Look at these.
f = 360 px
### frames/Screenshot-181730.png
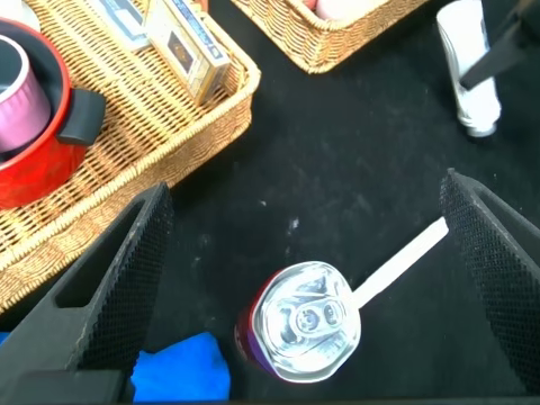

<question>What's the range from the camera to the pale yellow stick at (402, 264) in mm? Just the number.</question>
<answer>336</answer>
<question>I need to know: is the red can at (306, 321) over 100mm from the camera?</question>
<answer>yes</answer>
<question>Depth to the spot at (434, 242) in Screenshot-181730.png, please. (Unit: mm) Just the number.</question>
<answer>349</answer>
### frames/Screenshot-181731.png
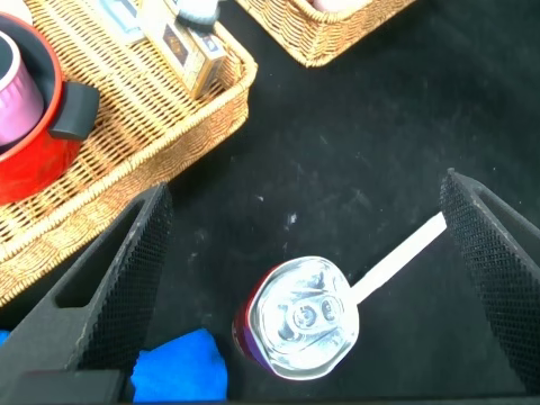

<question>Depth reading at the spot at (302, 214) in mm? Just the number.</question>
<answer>344</answer>
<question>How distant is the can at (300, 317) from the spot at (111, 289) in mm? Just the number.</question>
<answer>104</answer>
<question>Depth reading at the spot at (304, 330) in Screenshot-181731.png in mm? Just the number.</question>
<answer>164</answer>
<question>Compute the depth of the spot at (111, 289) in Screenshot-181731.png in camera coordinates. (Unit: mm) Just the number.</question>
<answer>79</answer>
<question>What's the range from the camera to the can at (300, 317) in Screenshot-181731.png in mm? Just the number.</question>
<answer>166</answer>
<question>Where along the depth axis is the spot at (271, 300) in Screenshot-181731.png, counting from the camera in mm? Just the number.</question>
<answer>167</answer>
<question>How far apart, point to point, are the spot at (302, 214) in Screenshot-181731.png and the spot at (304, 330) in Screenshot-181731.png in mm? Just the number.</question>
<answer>187</answer>
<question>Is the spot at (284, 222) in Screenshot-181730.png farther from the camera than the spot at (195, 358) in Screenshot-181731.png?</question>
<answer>yes</answer>
